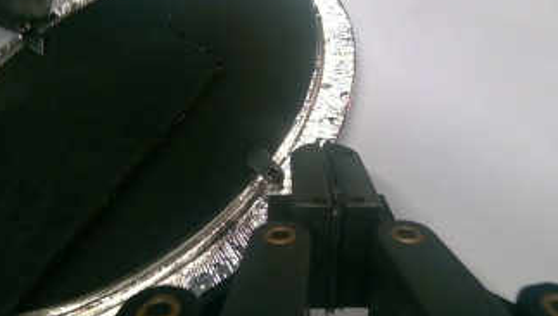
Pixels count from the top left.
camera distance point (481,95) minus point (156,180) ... 3 cm
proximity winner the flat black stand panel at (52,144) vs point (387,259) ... point (387,259)
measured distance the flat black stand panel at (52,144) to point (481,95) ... 13 cm
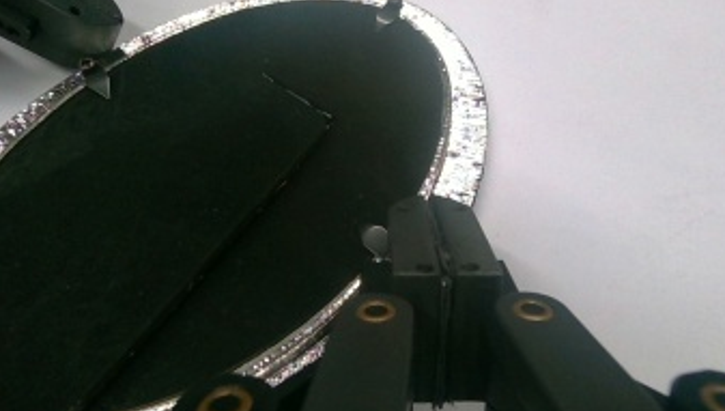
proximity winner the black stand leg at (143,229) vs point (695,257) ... the black stand leg at (143,229)
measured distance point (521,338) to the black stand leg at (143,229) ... 8 cm
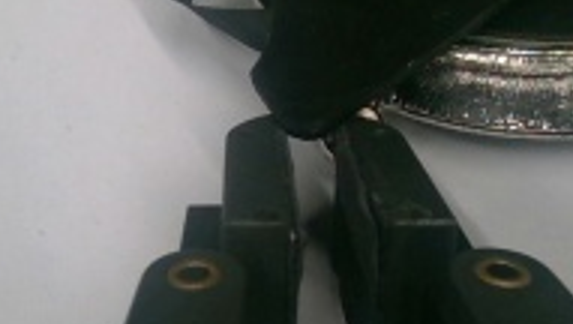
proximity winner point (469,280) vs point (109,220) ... point (469,280)
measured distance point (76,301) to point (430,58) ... 7 cm
